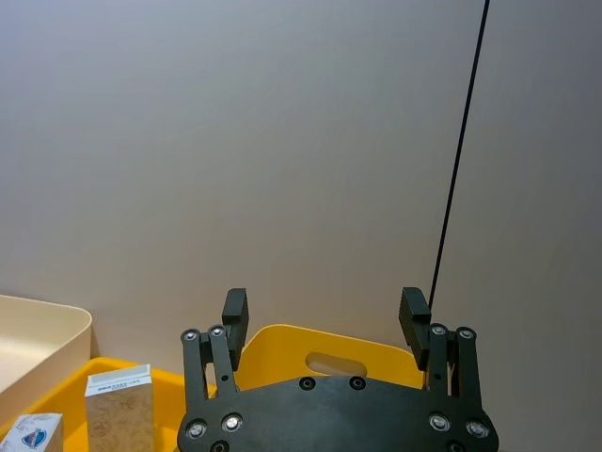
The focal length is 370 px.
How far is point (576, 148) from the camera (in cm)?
36.0
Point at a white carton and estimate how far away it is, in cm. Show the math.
Pixel: (118, 395)
Opposite edges: (86, 408), (152, 408)
Size in the image = 152 - 86 = 66 px
True size ≈ 6.2 cm
Depth = focal length · true size / size in the image = 370 · 6.2 / 66 = 34.8 cm
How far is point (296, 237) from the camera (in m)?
0.449
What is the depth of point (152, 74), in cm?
43.6
